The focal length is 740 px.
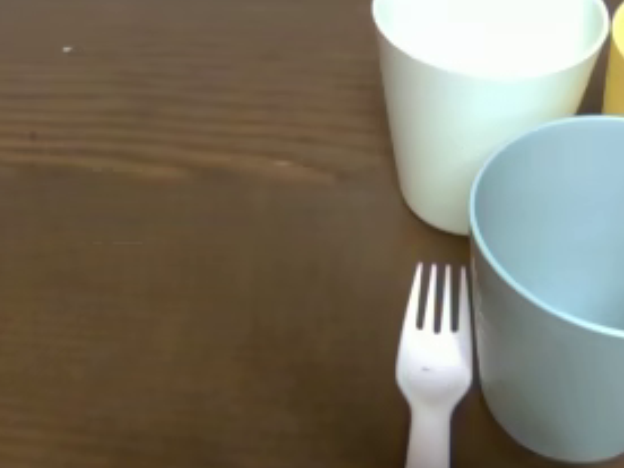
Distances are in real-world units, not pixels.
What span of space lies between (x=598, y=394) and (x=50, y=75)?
12.23 inches

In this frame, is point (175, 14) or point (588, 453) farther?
point (175, 14)

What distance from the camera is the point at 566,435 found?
0.200 m

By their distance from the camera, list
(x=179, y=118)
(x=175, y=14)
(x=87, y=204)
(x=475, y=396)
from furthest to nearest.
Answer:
(x=175, y=14), (x=179, y=118), (x=87, y=204), (x=475, y=396)

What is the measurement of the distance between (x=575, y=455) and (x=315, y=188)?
0.153 metres

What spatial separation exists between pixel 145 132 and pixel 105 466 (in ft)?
0.540

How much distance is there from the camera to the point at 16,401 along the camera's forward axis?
252 mm

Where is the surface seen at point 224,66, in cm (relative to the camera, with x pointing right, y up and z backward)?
(-4.2, 8.2, -37.7)

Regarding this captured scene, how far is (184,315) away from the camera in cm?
27.1

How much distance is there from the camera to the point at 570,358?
16.5 centimetres

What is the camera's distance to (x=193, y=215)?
0.306m

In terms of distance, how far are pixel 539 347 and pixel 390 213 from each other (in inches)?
5.29

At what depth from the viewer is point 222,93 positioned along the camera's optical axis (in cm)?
36.2

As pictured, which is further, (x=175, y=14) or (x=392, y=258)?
(x=175, y=14)

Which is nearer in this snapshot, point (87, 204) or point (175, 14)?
point (87, 204)

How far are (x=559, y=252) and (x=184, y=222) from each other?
0.151m

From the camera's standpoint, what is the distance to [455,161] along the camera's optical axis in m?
0.251

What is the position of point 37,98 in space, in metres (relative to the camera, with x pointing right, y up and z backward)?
(-0.131, 0.064, -0.371)

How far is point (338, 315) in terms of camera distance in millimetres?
265

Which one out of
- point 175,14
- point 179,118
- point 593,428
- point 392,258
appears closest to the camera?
point 593,428

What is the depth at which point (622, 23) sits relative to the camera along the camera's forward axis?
0.763 feet

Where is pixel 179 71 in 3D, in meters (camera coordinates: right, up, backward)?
(-0.064, 0.080, -0.378)

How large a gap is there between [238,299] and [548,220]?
0.117 m
